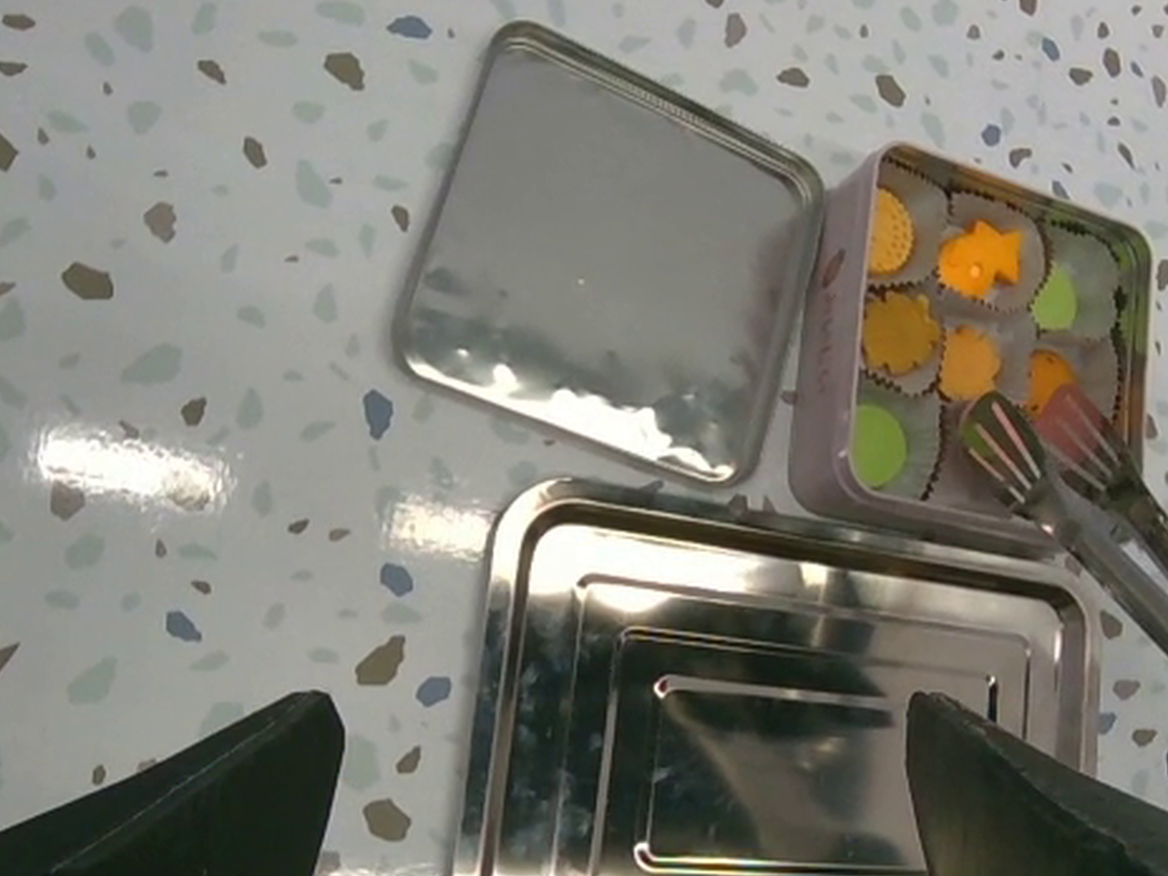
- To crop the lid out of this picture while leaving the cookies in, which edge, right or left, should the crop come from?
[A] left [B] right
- [A] left
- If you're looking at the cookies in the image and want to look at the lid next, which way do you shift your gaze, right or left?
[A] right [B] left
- [B] left
